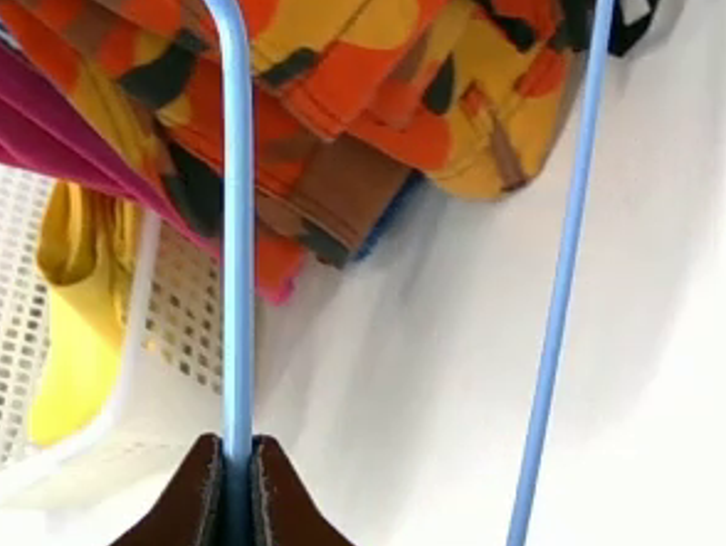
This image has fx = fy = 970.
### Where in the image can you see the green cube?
I don't see any green cube in this image.

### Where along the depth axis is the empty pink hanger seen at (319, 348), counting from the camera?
I'd need a view that shows the empty pink hanger, and this one doesn't.

